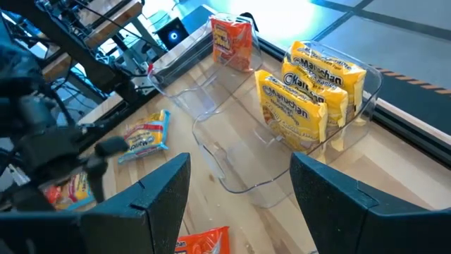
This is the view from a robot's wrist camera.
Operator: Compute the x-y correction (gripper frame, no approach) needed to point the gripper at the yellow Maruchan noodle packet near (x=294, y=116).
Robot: right 9.2 centimeters, down 4.7 centimeters
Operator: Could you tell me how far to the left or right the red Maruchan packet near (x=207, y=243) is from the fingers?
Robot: left 3.5 centimeters
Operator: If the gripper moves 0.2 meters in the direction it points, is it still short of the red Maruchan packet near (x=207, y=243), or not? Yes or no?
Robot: no
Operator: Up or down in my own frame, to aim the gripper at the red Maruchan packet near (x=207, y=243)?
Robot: down
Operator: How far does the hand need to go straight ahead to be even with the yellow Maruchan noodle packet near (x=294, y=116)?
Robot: roughly 22.1 centimeters
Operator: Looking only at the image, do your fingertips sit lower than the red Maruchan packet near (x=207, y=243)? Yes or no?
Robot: no
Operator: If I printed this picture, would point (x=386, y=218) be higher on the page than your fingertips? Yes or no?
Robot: no
